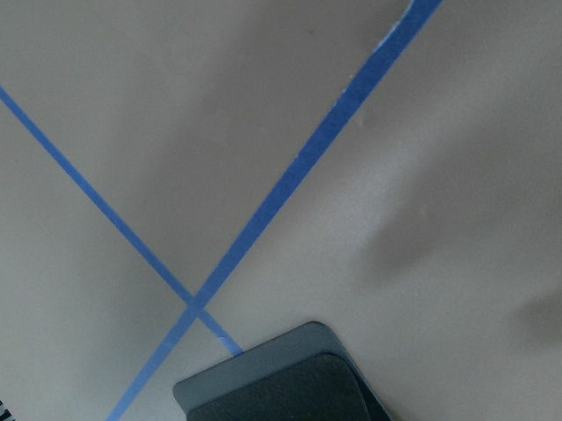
(1) What's the distance from my viewpoint to point [558, 224]?
Solution: The camera is separated from point [558, 224] by 0.16 m.
(2) What's the distance from my viewpoint to point [376, 294]?
Solution: The camera is separated from point [376, 294] by 0.21 m.
(3) What's the distance from my viewpoint to point [280, 182]?
Solution: The camera is separated from point [280, 182] by 0.22 m.
(4) What's the distance from my viewpoint to point [36, 199]?
Solution: The camera is separated from point [36, 199] by 0.33 m.
(5) What's the distance from my viewpoint to point [132, 356]?
Solution: The camera is separated from point [132, 356] by 0.33 m.
(6) What's the distance from my viewpoint to point [332, 172]?
Solution: The camera is separated from point [332, 172] by 0.20 m.
